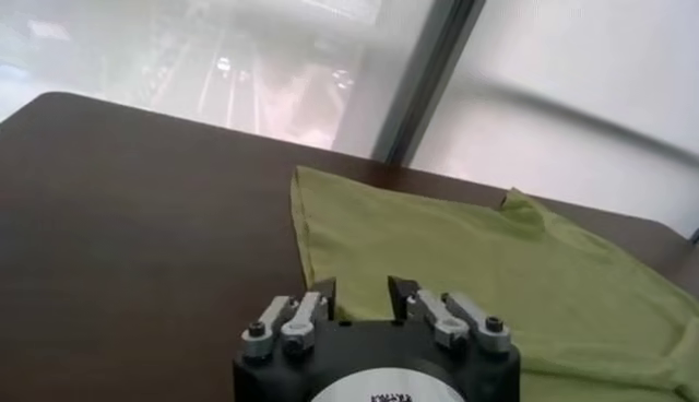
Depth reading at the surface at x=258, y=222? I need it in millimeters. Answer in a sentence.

It's about 350 mm away.

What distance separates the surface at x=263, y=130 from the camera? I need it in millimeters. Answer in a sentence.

It's 666 mm away.

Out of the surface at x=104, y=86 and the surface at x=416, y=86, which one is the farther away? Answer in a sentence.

It would be the surface at x=416, y=86.

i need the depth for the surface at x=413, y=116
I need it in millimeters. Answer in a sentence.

Its depth is about 722 mm.

